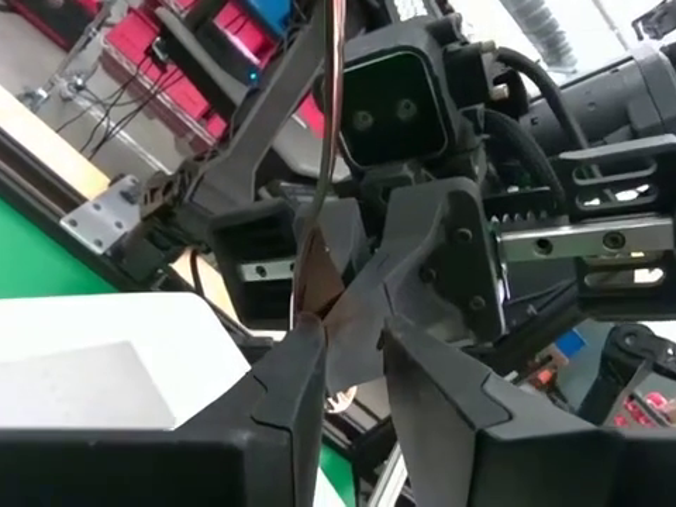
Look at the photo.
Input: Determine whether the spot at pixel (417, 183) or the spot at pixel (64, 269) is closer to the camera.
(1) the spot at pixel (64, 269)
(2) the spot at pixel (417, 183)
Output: 2
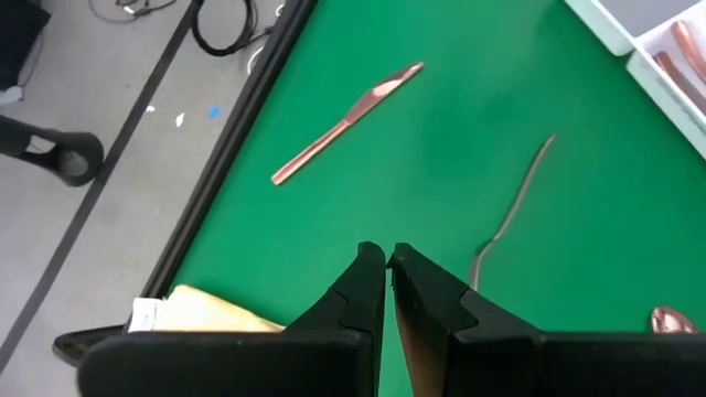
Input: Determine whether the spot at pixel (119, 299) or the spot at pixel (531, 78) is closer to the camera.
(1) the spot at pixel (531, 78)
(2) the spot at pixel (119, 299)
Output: 1
